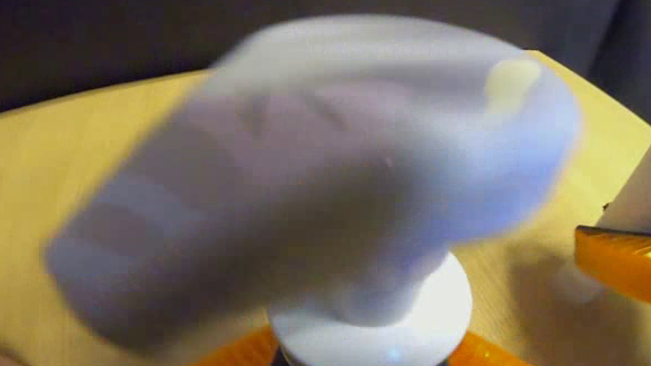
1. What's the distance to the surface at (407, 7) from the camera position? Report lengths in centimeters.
Roughly 37.8 cm.
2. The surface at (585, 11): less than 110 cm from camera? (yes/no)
yes
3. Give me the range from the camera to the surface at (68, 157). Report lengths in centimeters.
About 25.9 cm.
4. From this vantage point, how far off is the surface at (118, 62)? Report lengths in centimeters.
It's about 32.2 cm away.
